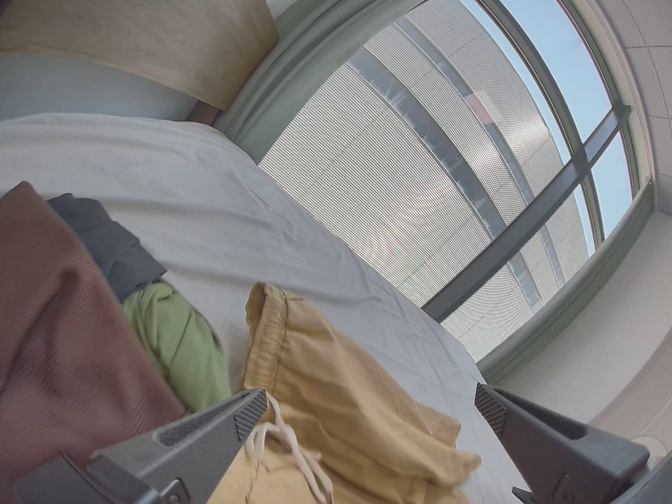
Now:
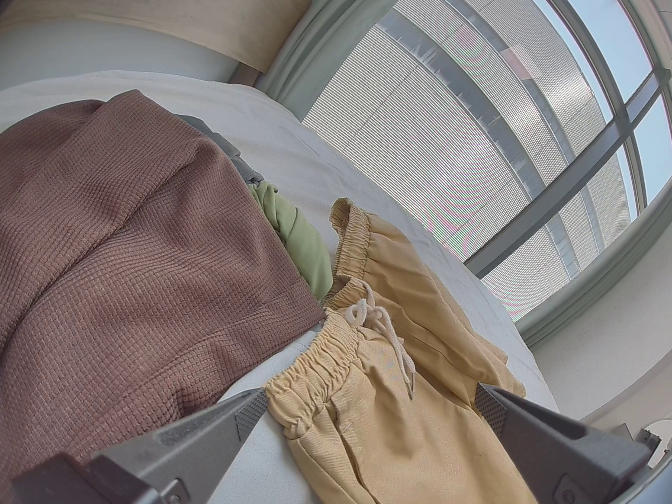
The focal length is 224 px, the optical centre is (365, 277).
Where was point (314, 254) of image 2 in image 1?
[203, 381]
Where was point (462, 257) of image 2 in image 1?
[424, 299]
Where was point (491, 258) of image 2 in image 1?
[453, 299]
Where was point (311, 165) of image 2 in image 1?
[251, 221]
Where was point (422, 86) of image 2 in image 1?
[384, 128]
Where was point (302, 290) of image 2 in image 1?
hidden
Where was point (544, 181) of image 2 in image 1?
[505, 220]
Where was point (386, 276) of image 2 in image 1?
[300, 387]
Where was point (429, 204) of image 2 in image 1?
[388, 248]
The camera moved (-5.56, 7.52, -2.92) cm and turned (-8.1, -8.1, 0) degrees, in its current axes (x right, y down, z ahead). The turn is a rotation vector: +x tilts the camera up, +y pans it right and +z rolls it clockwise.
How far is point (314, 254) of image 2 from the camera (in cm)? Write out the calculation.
Same point in image 1: (203, 381)
Lens distortion: too large to triangulate
Estimated depth ~ 18.5 cm
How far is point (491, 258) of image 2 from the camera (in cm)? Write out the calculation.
Same point in image 1: (453, 299)
Lens distortion: too large to triangulate
Estimated depth ~ 133.2 cm
